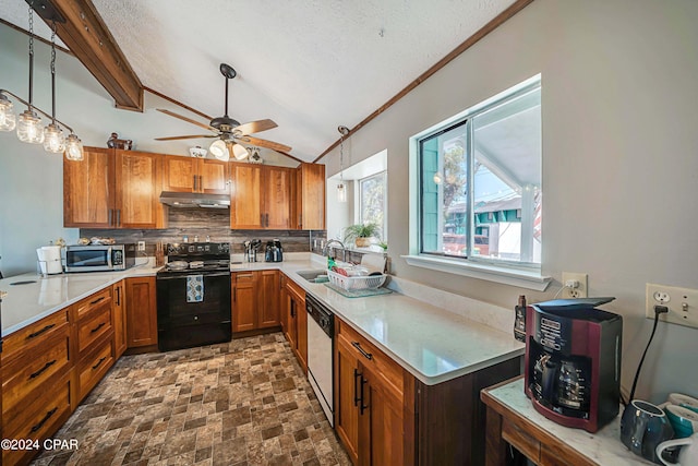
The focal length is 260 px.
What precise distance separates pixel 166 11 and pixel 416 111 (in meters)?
1.96

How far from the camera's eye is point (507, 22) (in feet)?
3.90

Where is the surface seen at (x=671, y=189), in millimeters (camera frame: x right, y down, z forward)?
(963, -130, 773)

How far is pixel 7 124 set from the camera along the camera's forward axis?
1437mm

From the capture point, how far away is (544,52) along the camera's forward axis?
1.07 m

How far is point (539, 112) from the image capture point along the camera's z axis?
124cm

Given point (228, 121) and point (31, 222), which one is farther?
point (31, 222)

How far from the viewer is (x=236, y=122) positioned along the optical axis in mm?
2234

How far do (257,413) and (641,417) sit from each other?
2.08m

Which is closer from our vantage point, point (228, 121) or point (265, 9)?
point (265, 9)

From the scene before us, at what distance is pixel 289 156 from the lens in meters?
3.90

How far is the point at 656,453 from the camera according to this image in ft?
1.91

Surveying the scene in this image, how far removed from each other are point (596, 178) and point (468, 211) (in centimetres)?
68

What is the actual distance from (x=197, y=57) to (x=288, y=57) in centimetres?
103

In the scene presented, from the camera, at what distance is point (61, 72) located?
289 cm

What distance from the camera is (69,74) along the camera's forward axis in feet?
9.57

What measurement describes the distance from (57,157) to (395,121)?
3615 millimetres

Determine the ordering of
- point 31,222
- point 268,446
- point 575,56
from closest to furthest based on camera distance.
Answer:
1. point 575,56
2. point 268,446
3. point 31,222

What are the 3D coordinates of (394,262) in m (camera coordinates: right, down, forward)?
(0.35, 0.23, 2.02)

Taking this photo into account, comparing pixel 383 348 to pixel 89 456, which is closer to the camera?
pixel 383 348

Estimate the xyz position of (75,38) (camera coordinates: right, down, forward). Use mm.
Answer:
(-2116, -1503, 2004)

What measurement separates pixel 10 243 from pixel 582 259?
459 cm

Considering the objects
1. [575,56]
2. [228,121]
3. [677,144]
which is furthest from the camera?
[228,121]
